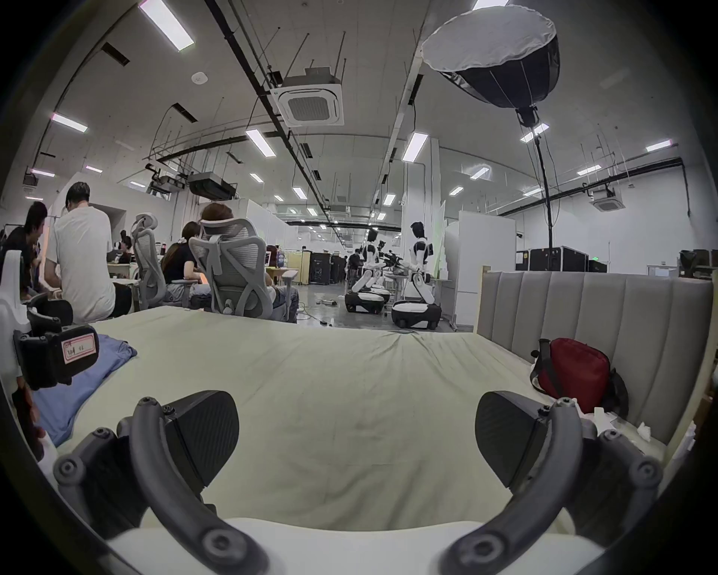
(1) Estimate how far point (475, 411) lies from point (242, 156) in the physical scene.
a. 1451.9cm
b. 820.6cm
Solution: b. 820.6cm
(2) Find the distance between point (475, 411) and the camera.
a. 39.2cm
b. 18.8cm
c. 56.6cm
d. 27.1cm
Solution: a. 39.2cm
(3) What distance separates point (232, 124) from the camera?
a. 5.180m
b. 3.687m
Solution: b. 3.687m
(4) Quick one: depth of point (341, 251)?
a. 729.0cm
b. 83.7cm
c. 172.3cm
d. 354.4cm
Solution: a. 729.0cm
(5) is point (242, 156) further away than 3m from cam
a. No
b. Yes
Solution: b. Yes
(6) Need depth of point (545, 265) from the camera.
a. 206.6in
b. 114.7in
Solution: b. 114.7in
